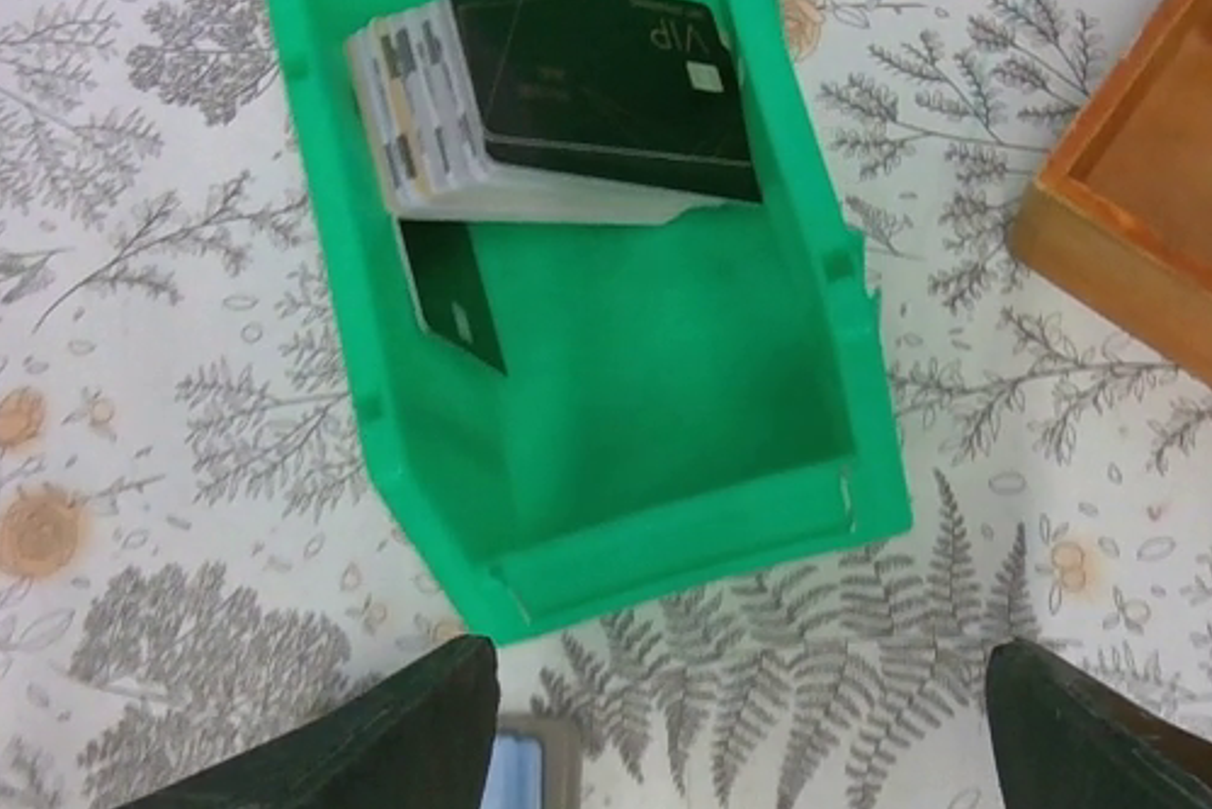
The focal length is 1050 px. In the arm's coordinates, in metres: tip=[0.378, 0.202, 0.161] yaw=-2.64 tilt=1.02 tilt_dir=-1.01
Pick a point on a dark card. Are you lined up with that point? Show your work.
Dark card: at (603, 66)
Spot straight below the gripper: (806, 675)
Offset right in the picture ≈ -0.049 m
Offset up in the picture ≈ 0.162 m
Picture right, in the arm's axes = (cos(yaw), sin(yaw)) = (cos(-2.64), sin(-2.64)) = (-0.877, -0.481)
Picture up, in the arm's axes = (-sin(yaw), cos(yaw)) = (0.481, -0.877)
Move = offset right × picture right + offset up × picture up = -0.049 × (-0.877, -0.481) + 0.162 × (0.481, -0.877) = (0.121, -0.119) m
Goal = tip + move = (0.378, 0.202) + (0.121, -0.119) = (0.499, 0.083) m
Distance to move = √(0.121² + (-0.119)²) = 0.170 m
Lined up (within 0.02 m)? 0.170 ≥ 0.02, so no
